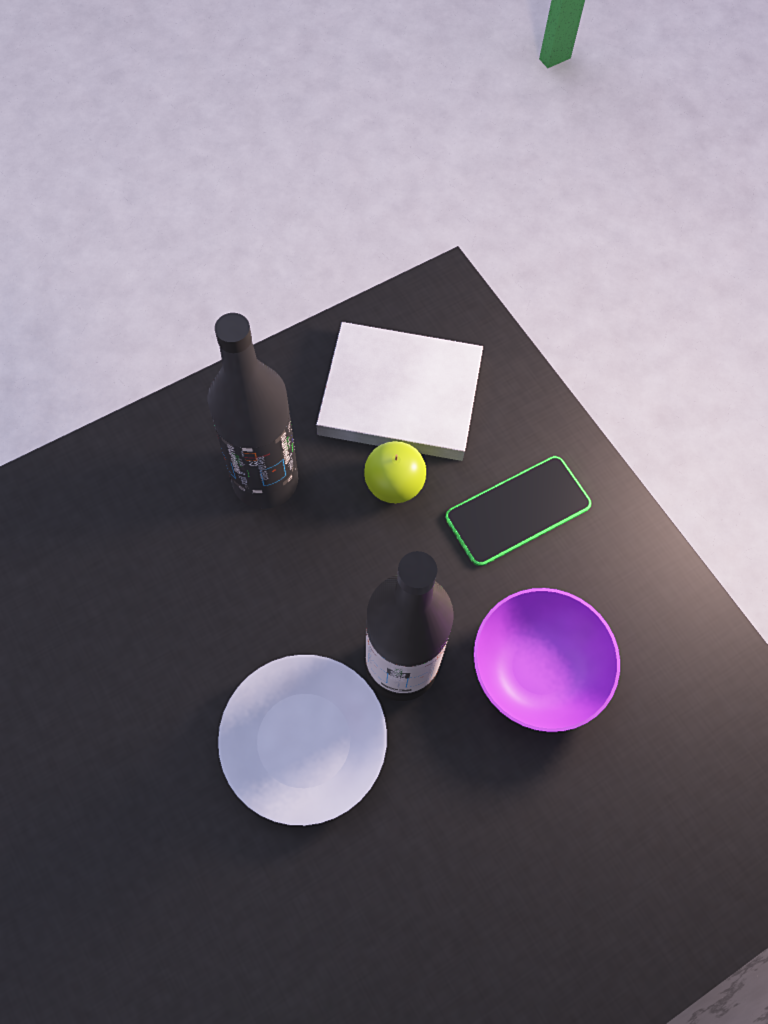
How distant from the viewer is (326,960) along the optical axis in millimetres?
873

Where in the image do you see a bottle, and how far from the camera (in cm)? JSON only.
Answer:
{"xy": [252, 419], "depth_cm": 87.4}

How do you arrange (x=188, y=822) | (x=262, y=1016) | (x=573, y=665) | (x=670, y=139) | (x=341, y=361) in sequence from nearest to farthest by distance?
(x=262, y=1016), (x=188, y=822), (x=573, y=665), (x=341, y=361), (x=670, y=139)

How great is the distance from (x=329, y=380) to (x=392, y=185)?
134.0cm

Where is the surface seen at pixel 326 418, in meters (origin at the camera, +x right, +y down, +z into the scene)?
(-0.066, -0.108, 1.071)

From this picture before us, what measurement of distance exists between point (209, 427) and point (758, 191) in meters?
1.78

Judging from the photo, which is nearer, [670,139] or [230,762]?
[230,762]

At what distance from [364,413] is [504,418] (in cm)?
16.9

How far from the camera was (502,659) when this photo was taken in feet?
3.24

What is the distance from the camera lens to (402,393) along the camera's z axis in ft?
3.57

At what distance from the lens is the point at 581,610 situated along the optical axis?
981mm

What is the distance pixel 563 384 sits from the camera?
1.13 metres

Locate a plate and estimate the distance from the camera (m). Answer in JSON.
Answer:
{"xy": [302, 740], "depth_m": 0.949}

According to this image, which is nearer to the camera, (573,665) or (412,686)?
(412,686)

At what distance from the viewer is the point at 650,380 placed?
2.06 metres

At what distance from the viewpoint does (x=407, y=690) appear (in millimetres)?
924

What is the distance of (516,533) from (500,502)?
41mm

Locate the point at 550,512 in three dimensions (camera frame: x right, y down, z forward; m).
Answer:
(0.188, 0.001, 1.051)

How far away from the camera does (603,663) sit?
3.177 feet
